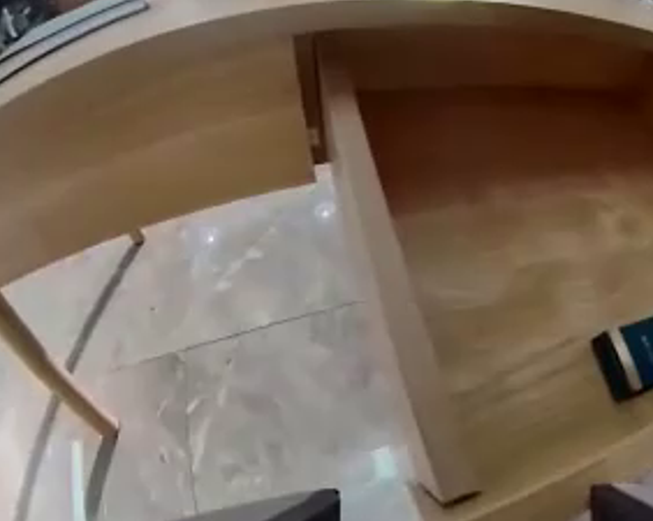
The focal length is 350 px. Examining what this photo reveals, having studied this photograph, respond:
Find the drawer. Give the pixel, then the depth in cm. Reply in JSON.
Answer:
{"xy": [524, 232], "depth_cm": 21.0}

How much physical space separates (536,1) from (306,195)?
2.075ft

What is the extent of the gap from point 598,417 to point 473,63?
0.939ft

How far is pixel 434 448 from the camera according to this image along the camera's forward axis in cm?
10.7

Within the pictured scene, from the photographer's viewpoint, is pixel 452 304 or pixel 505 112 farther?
pixel 505 112

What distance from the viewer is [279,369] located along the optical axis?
1.748ft

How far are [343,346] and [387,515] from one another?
0.251 m

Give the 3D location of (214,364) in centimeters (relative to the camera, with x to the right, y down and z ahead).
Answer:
(-18.1, 15.6, 56.1)

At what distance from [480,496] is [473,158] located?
0.226 m

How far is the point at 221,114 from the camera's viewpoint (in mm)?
236

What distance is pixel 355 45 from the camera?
0.244 meters

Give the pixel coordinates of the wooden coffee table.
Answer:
(107,116)

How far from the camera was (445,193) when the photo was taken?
23.2 cm

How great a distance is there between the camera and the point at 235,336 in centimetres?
58.7

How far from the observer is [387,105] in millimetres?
276

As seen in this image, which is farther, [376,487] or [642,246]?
[376,487]

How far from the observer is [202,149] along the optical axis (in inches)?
9.89

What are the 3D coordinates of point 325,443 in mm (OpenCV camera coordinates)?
(-14, 241, 445)

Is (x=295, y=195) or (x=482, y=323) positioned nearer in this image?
(x=482, y=323)
